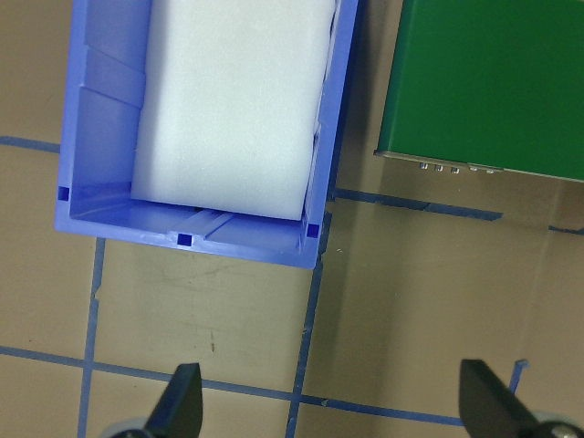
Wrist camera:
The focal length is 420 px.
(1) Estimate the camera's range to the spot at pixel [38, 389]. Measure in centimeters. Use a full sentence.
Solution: The distance from the camera to the spot at pixel [38, 389] is 48.5 cm.
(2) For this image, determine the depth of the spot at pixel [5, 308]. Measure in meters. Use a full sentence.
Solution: From the lens, the spot at pixel [5, 308] is about 0.473 m away.
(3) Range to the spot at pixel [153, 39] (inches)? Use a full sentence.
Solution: In camera coordinates, the spot at pixel [153, 39] has a depth of 15.5 in.
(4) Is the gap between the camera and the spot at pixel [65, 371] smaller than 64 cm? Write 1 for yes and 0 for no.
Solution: 1
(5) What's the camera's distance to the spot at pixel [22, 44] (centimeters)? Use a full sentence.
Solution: The spot at pixel [22, 44] appears at a camera distance of 43.4 cm.
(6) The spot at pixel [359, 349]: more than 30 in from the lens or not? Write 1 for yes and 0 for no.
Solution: 0
